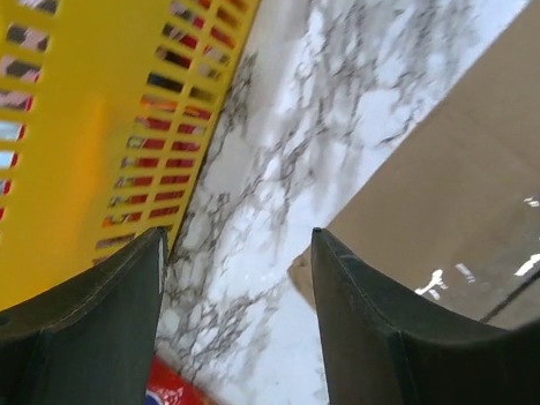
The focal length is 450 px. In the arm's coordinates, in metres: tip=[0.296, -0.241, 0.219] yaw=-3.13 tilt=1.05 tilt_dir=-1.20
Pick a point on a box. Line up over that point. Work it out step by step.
Box: pixel (501, 184)
Going straight down, the gripper lands at: (394, 224)
Error right in the image ≈ 0.073 m
Error up in the image ≈ 0.020 m
Image right, in the arm's axes = (cos(yaw), sin(yaw)) = (cos(-3.13), sin(-3.13)) = (-1.000, -0.012)
Image up, in the arm's axes = (-sin(yaw), cos(yaw)) = (0.012, -1.000)
Move = error right × image right + error up × image up = 0.073 × (-1.000, -0.012) + 0.020 × (0.012, -1.000) = (-0.073, -0.021) m
New position = tip + move = (0.296, -0.241) + (-0.073, -0.021) = (0.223, -0.262) m
Length of the move = √((-0.073)² + (-0.021)²) = 0.076 m
Lined up before moving (within 0.02 m)? 0.076 ≥ 0.02, so no
